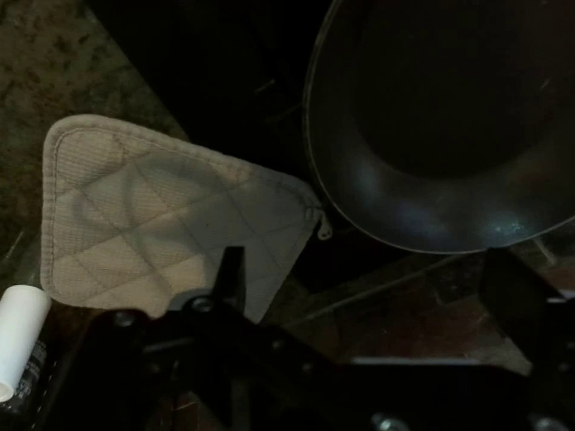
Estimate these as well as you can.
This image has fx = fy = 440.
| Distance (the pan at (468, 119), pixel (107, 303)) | 13.2 in |
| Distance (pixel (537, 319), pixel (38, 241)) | 14.4 in |
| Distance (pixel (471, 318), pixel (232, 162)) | 9.5 in |
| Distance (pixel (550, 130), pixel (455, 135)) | 2.2 in |
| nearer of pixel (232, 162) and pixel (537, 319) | pixel (537, 319) |
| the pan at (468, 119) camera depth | 10.8 in |
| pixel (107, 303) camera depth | 15.8 in |
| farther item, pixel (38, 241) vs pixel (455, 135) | pixel (38, 241) |
